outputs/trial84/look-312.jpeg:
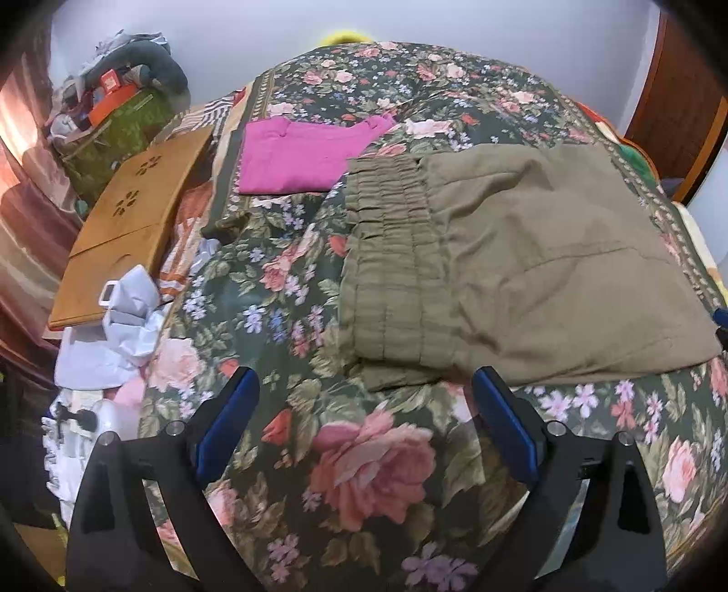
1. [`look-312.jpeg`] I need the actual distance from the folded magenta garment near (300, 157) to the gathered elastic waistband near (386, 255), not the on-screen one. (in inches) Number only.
11.5
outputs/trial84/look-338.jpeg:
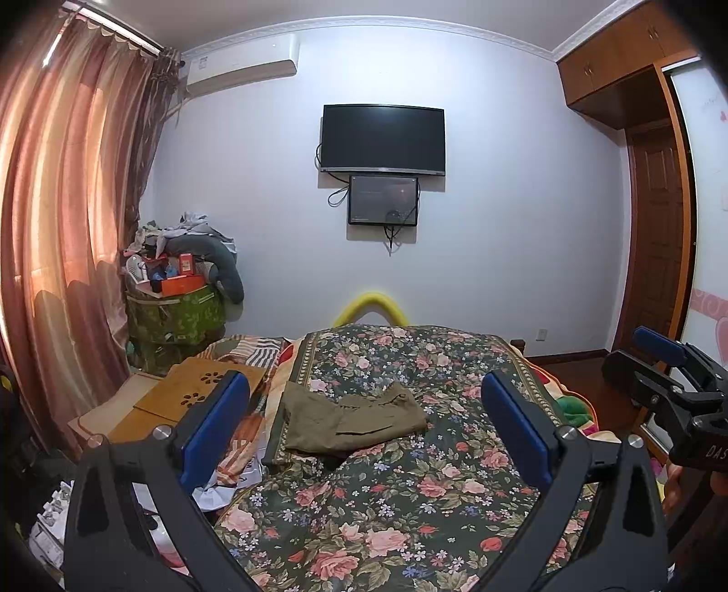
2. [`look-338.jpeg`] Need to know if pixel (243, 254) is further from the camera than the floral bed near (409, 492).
yes
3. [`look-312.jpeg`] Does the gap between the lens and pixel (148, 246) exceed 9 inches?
yes
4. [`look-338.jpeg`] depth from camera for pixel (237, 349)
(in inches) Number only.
41.4
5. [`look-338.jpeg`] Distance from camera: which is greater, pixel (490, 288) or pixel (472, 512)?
pixel (490, 288)
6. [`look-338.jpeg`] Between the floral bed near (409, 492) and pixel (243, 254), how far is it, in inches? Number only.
66.5
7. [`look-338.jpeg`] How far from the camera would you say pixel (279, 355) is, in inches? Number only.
41.0
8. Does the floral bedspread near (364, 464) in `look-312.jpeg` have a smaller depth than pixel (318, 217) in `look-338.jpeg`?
yes
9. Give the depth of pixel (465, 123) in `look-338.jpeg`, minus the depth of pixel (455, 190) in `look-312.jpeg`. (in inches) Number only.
51.3
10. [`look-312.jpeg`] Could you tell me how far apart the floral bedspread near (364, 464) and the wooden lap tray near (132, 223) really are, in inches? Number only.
21.3
